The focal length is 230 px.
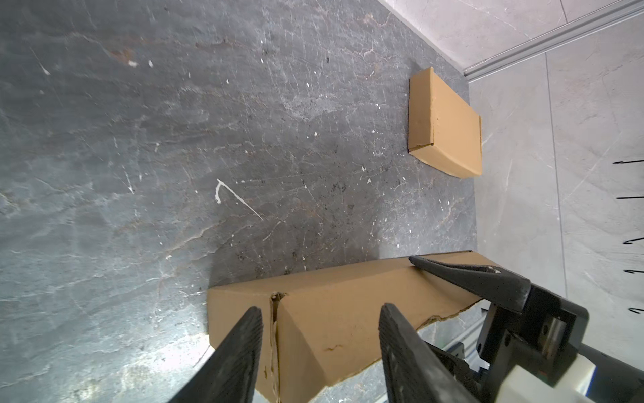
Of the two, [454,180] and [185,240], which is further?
[454,180]

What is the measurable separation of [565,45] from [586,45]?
1.61 inches

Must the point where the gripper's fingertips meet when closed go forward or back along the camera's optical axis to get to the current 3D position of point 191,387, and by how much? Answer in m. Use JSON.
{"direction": "back", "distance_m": 0.037}

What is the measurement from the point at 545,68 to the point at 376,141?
0.614 meters

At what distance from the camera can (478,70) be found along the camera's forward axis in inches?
29.09

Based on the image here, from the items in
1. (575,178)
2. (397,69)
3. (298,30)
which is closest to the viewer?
(298,30)

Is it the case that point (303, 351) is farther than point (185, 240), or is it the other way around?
point (185, 240)

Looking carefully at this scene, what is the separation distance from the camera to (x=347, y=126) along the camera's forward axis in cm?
38.5

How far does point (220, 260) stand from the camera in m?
0.251

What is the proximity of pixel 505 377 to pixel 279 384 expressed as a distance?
0.144m

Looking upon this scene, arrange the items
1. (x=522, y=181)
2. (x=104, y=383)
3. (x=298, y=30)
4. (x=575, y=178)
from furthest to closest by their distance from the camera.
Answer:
(x=522, y=181)
(x=575, y=178)
(x=298, y=30)
(x=104, y=383)

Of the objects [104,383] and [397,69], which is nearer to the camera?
[104,383]

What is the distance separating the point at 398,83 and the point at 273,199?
377 millimetres

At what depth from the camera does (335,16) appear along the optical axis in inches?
15.07

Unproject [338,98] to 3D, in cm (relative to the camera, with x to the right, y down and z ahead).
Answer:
(2.8, -14.3, 37.5)

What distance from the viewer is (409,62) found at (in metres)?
0.519

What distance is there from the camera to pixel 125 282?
0.663 ft

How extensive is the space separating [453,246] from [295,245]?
1.610 ft

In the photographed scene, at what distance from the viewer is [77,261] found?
0.185 m

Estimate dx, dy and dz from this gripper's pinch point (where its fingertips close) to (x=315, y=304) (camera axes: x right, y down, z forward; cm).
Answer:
(-0.3, 0.8, 3.2)

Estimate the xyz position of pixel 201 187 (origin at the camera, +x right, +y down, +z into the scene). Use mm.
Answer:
(-130, -3, 244)

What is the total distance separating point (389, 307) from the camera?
0.089 meters

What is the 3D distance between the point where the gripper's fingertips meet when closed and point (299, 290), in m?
0.044

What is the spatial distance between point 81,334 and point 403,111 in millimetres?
556

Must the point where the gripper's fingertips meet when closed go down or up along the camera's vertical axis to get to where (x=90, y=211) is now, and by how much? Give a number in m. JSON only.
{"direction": "up", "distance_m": 0.034}

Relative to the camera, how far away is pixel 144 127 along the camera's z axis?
0.713ft

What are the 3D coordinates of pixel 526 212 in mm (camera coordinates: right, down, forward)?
(601, 59, 661)
